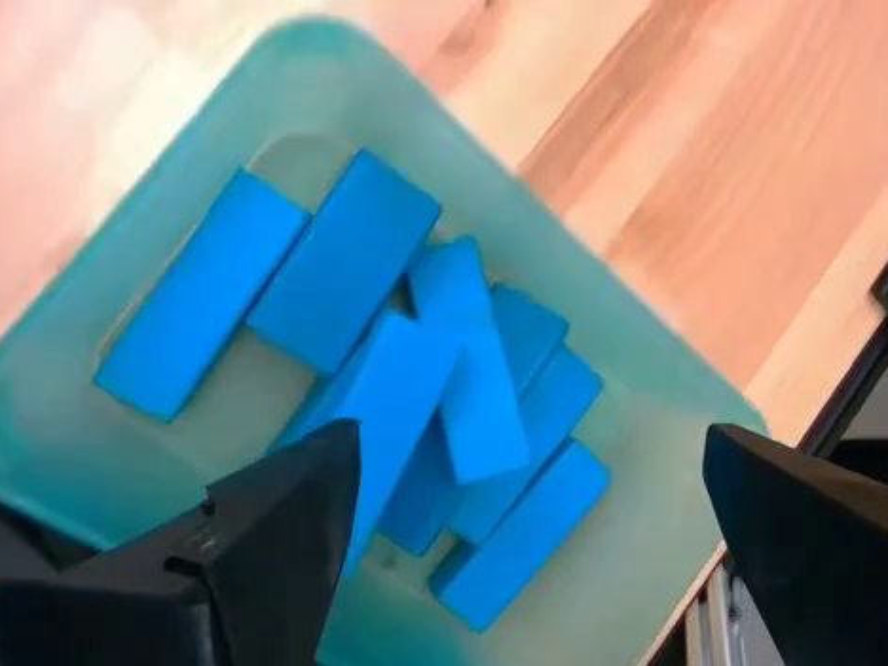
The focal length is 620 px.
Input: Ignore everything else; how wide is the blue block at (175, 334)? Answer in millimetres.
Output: 24
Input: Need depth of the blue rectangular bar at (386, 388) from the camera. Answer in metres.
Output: 0.167
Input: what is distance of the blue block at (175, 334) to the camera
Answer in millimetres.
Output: 175
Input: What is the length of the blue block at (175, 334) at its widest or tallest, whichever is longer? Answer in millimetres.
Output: 74
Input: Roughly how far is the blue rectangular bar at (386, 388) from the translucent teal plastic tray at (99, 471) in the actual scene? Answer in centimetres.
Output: 7.9
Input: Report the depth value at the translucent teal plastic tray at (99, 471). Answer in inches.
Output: 6.4
